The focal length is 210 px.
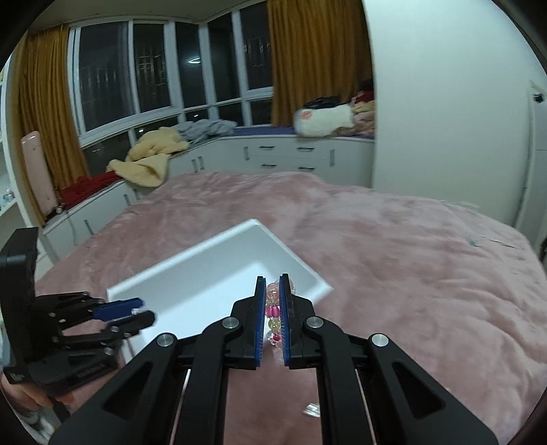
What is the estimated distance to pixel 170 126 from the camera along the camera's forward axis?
6.476 ft

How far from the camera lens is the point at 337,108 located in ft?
4.289

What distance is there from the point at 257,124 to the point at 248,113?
18.0cm

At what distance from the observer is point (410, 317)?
30.0cm

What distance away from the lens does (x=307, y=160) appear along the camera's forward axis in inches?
63.93

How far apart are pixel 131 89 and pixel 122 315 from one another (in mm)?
2270

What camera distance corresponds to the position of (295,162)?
1.683 meters

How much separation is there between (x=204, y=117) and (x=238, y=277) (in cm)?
265.7

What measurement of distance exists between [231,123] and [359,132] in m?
1.271

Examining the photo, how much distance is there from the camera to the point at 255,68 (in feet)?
6.295

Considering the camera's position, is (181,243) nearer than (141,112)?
Yes

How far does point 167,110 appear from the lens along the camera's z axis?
1.853 metres

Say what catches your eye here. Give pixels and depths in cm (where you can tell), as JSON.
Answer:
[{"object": "white box", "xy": [191, 273], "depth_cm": 33.0}, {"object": "windows", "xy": [136, 62]}, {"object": "bed", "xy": [427, 273], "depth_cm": 36.9}]

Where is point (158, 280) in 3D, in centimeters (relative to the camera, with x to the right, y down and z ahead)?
(-18.1, 8.3, 28.7)

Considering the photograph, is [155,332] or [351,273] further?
[351,273]

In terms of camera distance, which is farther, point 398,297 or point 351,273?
point 351,273

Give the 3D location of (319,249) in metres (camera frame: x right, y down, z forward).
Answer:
(0.102, 0.048, 0.460)

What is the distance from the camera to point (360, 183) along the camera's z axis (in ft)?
4.948
